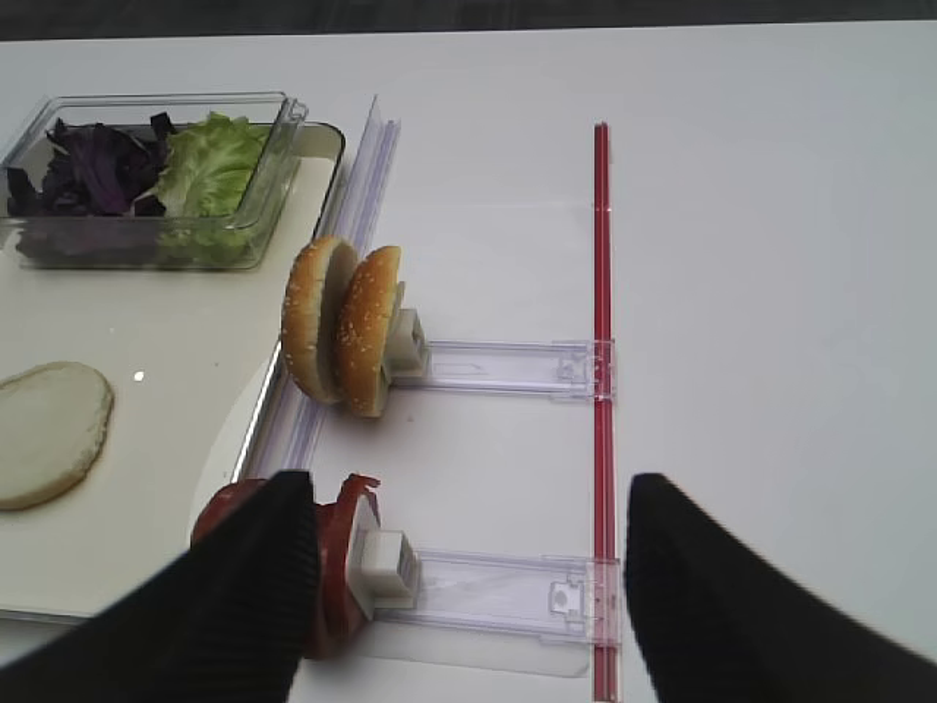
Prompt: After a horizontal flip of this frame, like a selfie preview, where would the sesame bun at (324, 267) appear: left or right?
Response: right

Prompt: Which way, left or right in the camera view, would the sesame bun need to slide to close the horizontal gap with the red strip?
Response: right

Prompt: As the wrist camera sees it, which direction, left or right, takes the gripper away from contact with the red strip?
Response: left

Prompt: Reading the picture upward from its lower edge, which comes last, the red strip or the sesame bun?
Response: the sesame bun

